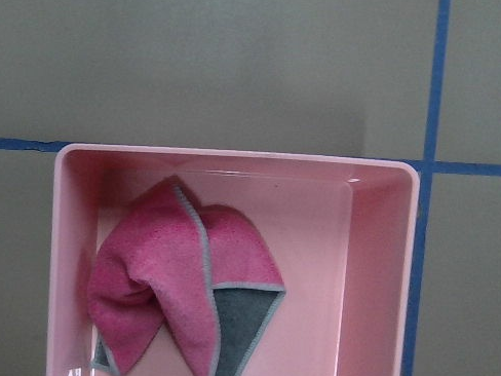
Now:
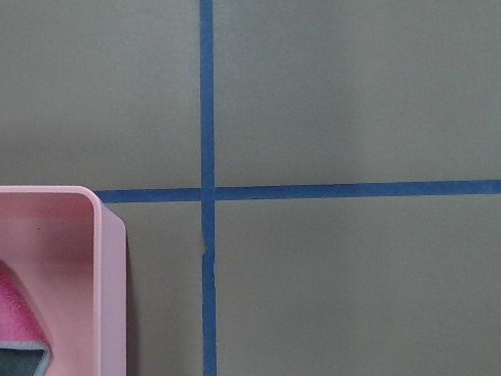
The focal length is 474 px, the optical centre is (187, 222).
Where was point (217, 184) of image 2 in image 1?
[437, 158]
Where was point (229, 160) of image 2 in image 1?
[450, 138]
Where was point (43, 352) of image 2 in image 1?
[278, 293]
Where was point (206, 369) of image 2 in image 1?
[412, 313]
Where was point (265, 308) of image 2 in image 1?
[466, 266]
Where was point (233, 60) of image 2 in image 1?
[463, 48]
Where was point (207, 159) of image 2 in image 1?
[432, 135]
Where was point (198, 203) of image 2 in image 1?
[419, 174]
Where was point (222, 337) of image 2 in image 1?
[428, 288]
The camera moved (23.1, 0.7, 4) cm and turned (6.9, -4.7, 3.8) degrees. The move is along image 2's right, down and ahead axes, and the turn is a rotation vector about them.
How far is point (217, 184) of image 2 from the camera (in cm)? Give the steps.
In image 1: (437, 158)
Lens distortion: small
With the camera's turn undone = (437, 158) rotated by (-6.9, 4.7, -3.8) degrees = (483, 195)
Disparity in x = 483 - 217 = 266 px
Pixels from centre = 483 - 187 = 296 px
Depth = (focal length * move right - pixels from centre * move ahead) / disparity = (474 * 23.1 - 296 * 4) / 266 = (10949.4 - 1184) / 266 = 9765.4 / 266 = 36.7 cm
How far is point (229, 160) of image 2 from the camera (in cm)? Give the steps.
In image 1: (450, 138)
Lens distortion: small
With the camera's turn undone = (450, 138) rotated by (-6.9, 4.7, -3.8) degrees = (494, 174)
Disparity in x = 494 - 229 = 265 px
Pixels from centre = 494 - 187 = 307 px
Depth = (focal length * move right - pixels from centre * move ahead) / disparity = (474 * 23.1 - 307 * 4) / 265 = (10949.4 - 1228) / 265 = 9721.4 / 265 = 36.7 cm
